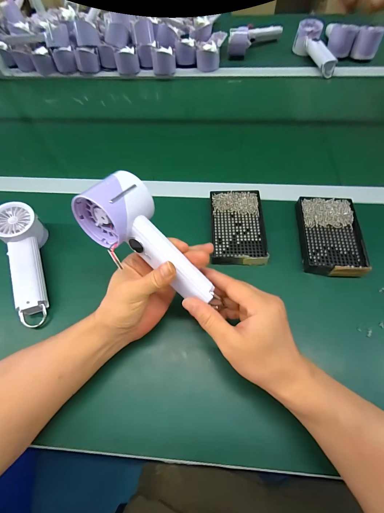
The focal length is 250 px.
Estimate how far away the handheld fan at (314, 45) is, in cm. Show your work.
Endpoints: (304, 18), (328, 78)
True size ≈ 17.8 cm
Apparent size = √((328 - 304)² + (78 - 18)²) = 65 px
Depth = focal length · true size / apparent size = 250 · 17.8 / 65 = 68.5 cm
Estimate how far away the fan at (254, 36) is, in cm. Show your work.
Endpoints: (228, 37), (280, 35)
True size ≈ 15.6 cm
Apparent size = √((280 - 228)² + (37 - 35)²) = 52 px
Depth = focal length · true size / apparent size = 250 · 15.6 / 52 = 75.0 cm
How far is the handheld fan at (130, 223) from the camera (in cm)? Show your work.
Endpoints: (117, 171), (207, 303)
True size ≈ 17.4 cm
Apparent size = √((207 - 117)² + (303 - 171)²) = 160 px
Depth = focal length · true size / apparent size = 250 · 17.4 / 160 = 27.2 cm
